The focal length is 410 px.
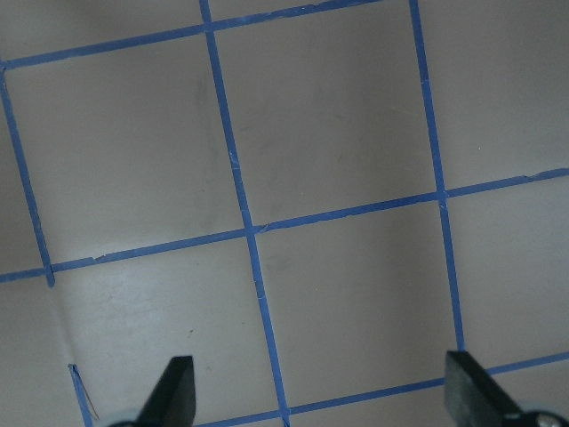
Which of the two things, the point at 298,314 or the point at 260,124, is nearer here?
the point at 260,124

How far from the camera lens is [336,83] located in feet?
1.583

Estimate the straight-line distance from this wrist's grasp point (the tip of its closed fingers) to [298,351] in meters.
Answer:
0.381

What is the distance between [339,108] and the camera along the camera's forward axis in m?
0.487

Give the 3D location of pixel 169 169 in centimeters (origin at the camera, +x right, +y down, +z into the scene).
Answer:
(-13.8, -5.2, 48.7)

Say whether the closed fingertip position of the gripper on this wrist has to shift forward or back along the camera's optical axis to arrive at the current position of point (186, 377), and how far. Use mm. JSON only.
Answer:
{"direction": "back", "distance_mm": 26}

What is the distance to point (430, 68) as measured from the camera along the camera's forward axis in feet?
1.591

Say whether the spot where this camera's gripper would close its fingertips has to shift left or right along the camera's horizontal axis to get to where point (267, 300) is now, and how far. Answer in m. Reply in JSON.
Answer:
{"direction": "left", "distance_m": 0.036}

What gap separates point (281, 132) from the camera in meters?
0.487

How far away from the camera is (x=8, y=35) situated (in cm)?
46.1

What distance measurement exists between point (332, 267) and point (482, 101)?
0.875 ft

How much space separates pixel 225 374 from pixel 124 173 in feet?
0.910

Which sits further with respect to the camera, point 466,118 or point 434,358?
point 434,358

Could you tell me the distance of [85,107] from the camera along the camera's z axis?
47.4 cm

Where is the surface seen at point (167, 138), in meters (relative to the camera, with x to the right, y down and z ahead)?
(-0.138, -0.088, 0.482)

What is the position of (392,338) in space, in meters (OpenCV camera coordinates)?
(0.135, 0.159, 0.526)

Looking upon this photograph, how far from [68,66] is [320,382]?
485mm

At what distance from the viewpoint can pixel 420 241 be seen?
0.511m

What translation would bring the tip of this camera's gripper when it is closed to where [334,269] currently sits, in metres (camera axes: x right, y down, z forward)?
(0.048, 0.012, 0.351)

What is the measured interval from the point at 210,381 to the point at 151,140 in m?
0.306

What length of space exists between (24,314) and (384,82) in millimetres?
515

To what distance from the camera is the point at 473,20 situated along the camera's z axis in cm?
48.0

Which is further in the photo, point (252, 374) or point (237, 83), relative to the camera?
point (252, 374)

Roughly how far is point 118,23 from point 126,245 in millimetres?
255

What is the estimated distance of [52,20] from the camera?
0.461 meters
